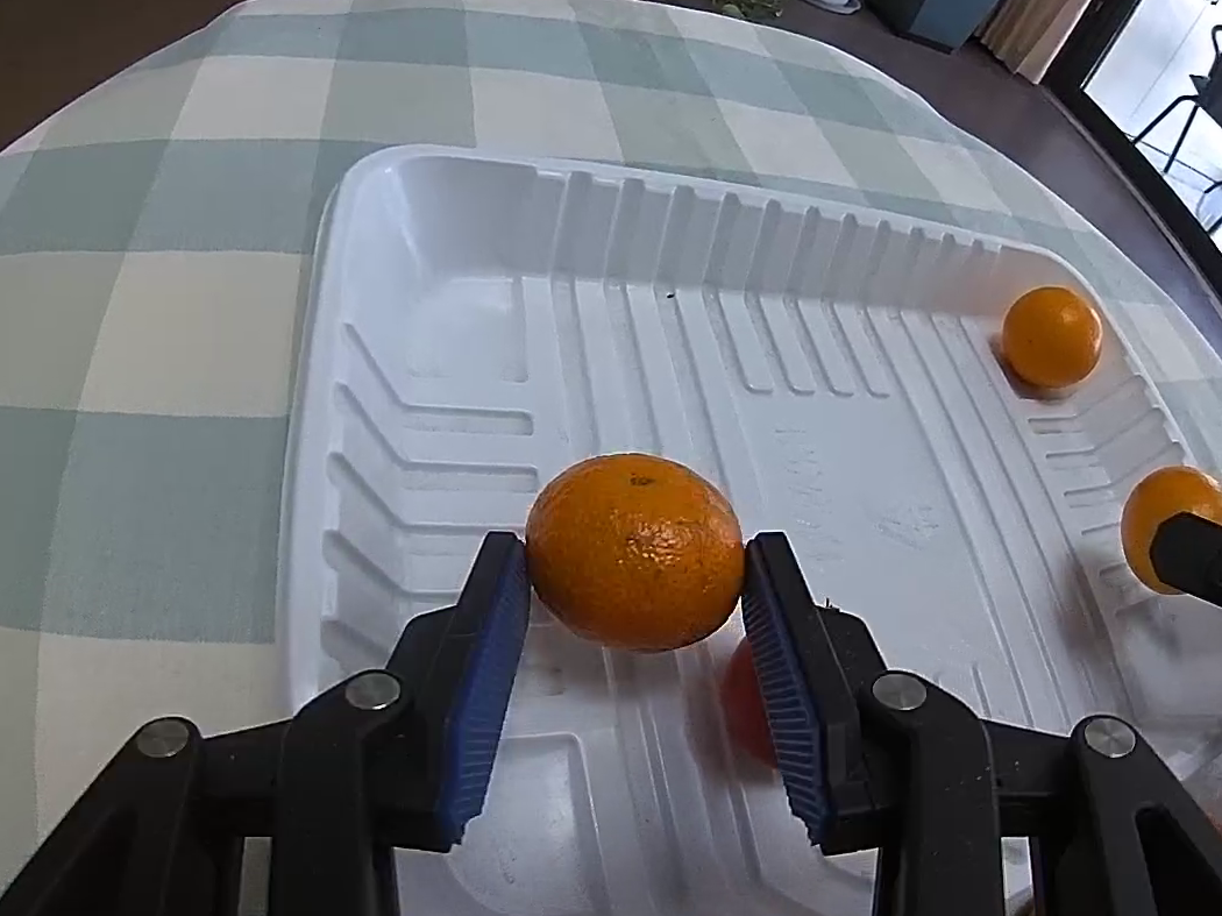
**Estimate depth: the mandarin @ (634,548).
(A) 56 mm
(B) 107 mm
(C) 206 mm**
(B)

**How much is the width of the mandarin @ (634,548)?
(A) 6 mm
(B) 20 mm
(C) 11 mm
(D) 35 mm**
(D)

**Camera distance of the white tray @ (378,277)?
(A) 157 mm
(B) 102 mm**
(A)

**What's the spatial distance between the white tray @ (378,277) and the mandarin @ (634,548)?
(A) 60 mm
(B) 40 mm
(C) 91 mm**
(C)

